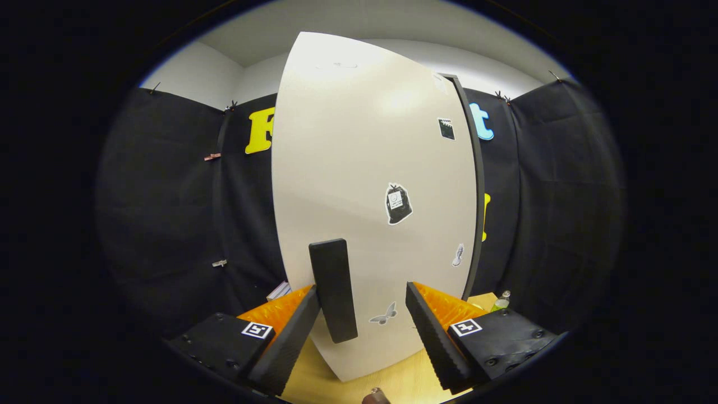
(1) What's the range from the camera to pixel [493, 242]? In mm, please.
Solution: 824
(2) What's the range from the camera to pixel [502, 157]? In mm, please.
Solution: 759
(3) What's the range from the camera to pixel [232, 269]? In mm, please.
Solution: 789
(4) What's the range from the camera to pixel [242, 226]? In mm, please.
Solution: 811
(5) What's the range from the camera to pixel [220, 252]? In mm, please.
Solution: 763
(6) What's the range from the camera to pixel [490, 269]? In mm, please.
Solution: 841
